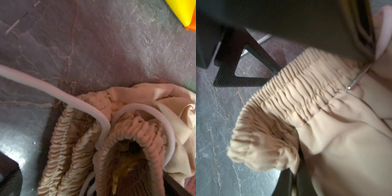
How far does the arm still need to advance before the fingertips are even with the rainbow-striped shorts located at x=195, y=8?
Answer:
about 10.9 centimeters
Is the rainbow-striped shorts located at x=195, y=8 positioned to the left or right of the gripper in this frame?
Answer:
right
